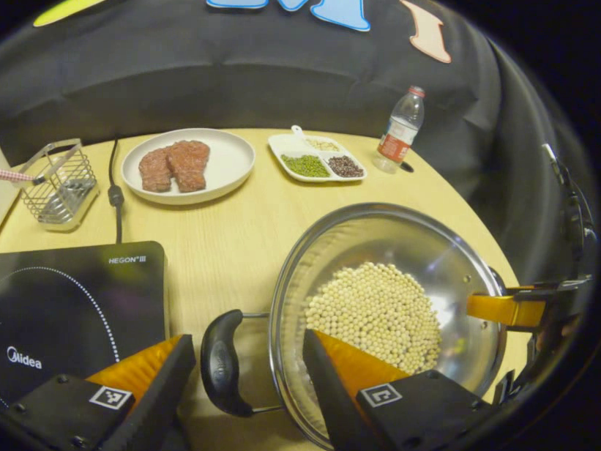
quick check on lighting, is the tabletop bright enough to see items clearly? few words yes, brightly lit
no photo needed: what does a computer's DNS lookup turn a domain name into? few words an IP address
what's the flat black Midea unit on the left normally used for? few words heating cookware
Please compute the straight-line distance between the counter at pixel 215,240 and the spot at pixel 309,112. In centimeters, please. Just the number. 41.8
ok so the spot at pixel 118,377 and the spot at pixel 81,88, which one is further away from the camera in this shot spot at pixel 81,88
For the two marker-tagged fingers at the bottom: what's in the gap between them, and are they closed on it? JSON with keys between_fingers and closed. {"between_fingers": "black pot handle", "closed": false}
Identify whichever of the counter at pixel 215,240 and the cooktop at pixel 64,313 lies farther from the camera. counter
